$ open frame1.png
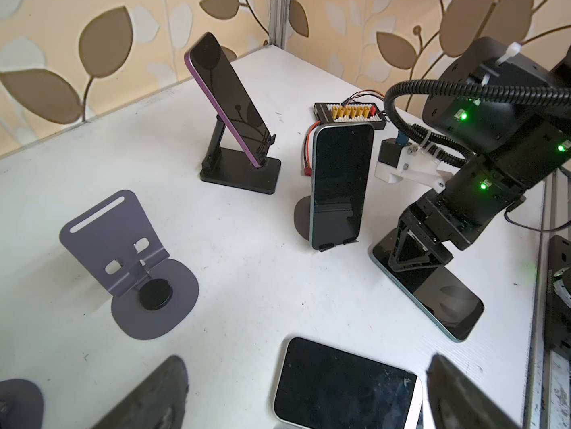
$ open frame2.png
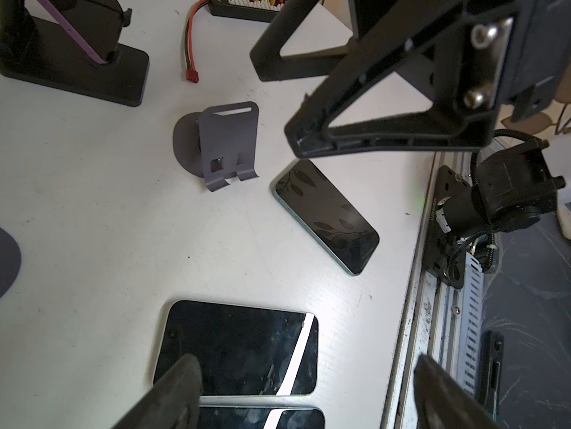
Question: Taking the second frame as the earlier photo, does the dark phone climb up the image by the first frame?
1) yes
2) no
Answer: 1

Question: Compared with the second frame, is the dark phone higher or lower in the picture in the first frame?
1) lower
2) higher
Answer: 2

